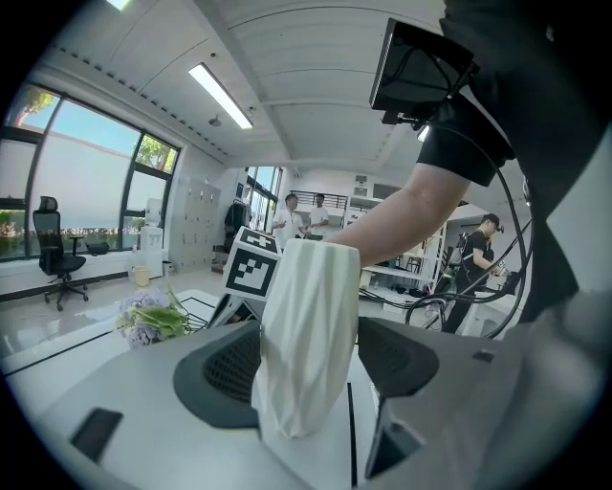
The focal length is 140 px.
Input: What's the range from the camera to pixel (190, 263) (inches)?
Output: 92.1 inches or so.
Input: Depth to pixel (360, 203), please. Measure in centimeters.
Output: It's roughly 247.5 centimeters from the lens.
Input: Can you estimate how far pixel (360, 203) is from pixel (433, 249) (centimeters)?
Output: Around 178.2 centimeters, point to point.
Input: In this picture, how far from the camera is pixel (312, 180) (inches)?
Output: Estimated at 175.0 inches.
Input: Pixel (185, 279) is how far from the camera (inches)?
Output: Pixel (185, 279) sits about 76.1 inches away.
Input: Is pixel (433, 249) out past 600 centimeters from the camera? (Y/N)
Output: N.
